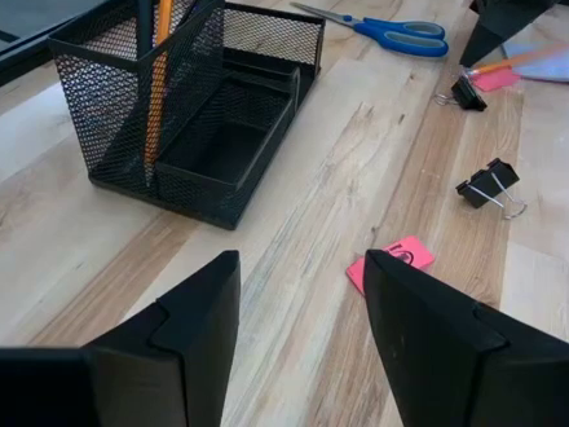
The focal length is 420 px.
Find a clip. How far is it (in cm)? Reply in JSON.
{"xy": [492, 180], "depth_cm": 27.0}
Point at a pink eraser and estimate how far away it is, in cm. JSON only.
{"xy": [417, 251], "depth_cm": 24.6}
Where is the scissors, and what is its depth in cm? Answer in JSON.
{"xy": [414, 38], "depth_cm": 43.6}
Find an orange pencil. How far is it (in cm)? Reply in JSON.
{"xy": [150, 124], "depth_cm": 22.9}
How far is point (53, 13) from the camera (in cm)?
235.5
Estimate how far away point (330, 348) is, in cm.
20.9
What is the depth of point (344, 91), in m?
0.379
